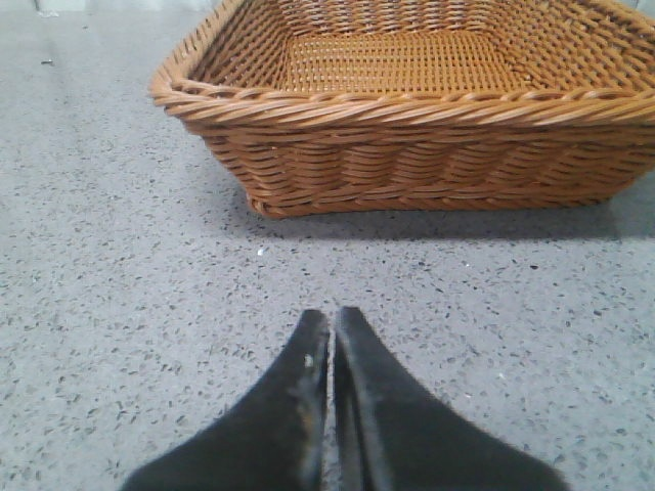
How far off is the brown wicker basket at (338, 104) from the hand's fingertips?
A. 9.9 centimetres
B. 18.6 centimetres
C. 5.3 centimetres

A

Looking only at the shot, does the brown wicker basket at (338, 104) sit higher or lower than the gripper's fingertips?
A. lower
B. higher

B

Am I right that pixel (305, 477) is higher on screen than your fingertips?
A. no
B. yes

A

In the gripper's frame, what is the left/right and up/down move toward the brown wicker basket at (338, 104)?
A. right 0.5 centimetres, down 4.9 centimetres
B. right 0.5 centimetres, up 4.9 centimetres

B

